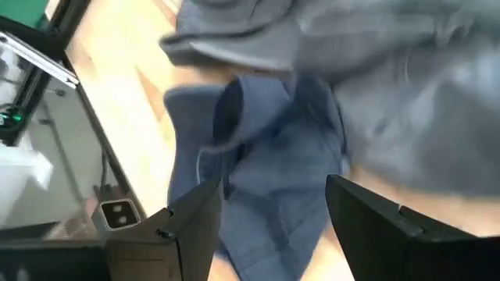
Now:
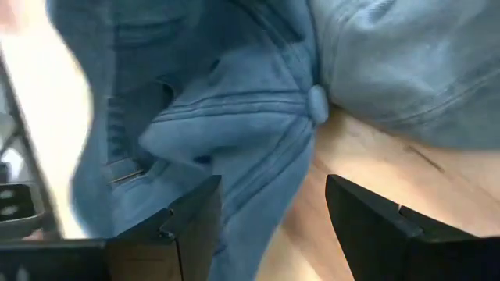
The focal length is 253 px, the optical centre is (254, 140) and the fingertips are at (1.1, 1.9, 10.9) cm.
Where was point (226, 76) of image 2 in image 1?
[289, 145]
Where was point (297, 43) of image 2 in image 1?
[333, 132]
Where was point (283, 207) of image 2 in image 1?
[325, 225]
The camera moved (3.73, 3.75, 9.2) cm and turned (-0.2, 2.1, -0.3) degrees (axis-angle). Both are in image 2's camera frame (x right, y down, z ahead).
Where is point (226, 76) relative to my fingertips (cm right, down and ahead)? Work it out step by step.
Match in image 1: (289, 145)
Lens distortion: small
Without the rotation = (289, 145) rotated by (0.2, -2.1, 0.3) degrees = (280, 144)
Disparity in y = 144 − 76 = 68 px
Pixels from centre = 144 − 140 = 4 px
Depth = (focal length × move down − pixels from centre × move ahead) ÷ disparity = (253 × 3.75 − 4 × 9.2) ÷ 68 = (948.75 − 36.8) ÷ 68 = 911.95 ÷ 68 = 13.4 cm
Right of the camera = (x − centre x) × depth ÷ focal length = (226 − 254) × 13.4 ÷ 253 = -1.5 cm
Down from the camera = (y − centre y) × depth ÷ focal length = (76 − 140) × 13.4 ÷ 253 = -3.4 cm
Offset = (right, down, depth) − fingertips = (-1.5, -3.4, 13.4) − (1.1, 1.9, 10.9) = (-2.6, -5.3, 2.5) cm
Is that point where the fingertips would close? no
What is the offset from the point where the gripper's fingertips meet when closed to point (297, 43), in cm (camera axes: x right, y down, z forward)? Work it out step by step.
Match in image 1: (333, 132)
Lens distortion: small
Without the rotation = (333, 132) rotated by (0.2, -2.1, 0.3) degrees = (323, 132)
Disparity in y = 132 − 43 = 89 px
Pixels from centre = 132 − 140 = -8 px
Depth = (focal length × move down − pixels from centre × move ahead) ÷ disparity = (253 × 3.75 − (-8) × 9.2) ÷ 89 = (948.75 − (-73.6)) ÷ 89 = 1022.35 ÷ 89 = 11.5 cm
Right of the camera = (x − centre x) × depth ÷ focal length = (297 − 254) × 11.5 ÷ 253 = 2.0 cm
Down from the camera = (y − centre y) × depth ÷ focal length = (43 − 140) × 11.5 ÷ 253 = -4.4 cm
Offset = (right, down, depth) − fingertips = (2.0, -4.4, 11.5) − (1.1, 1.9, 10.9) = (0.9, -6.3, 0.6) cm
Is that point where the fingertips would close? no
